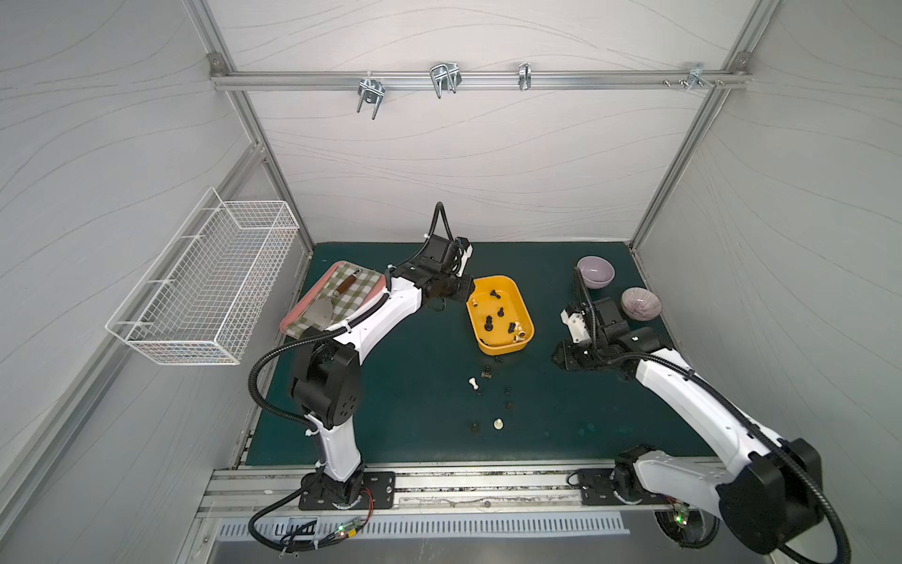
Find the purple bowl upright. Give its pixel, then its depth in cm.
(596, 273), 112.0 cm
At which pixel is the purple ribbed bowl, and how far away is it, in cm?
(640, 304), 105.5 cm
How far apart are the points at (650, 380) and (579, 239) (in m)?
0.784
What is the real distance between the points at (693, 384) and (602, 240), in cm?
83.3
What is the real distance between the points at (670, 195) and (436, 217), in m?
0.817
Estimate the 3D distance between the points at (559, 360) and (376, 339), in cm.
41.3
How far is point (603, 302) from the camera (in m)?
0.654
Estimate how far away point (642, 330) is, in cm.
59.8
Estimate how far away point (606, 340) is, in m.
0.627
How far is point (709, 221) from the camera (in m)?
0.916
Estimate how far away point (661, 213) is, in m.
1.131
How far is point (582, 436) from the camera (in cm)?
83.5
